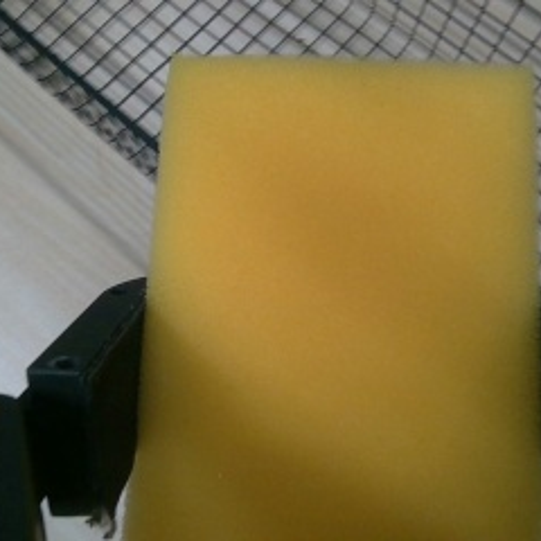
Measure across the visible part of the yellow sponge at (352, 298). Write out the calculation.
Real size ≈ 6.1 cm
Edge pixels: (147, 298), (539, 298)
Size in the image = 539 − 147 = 392 px
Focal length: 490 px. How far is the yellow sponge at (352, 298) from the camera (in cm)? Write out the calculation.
Distance from the camera = focal length × real size ÷ size in the image = 490 × 6.1 ÷ 392 = 7.6 cm
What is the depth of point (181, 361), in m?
0.074
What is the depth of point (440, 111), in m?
0.077
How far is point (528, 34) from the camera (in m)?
0.258
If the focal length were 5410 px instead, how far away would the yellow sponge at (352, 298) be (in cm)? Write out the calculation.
Distance from the camera = focal length × real size ÷ size in the image = 5410 × 6.1 ÷ 392 = 84.2 cm
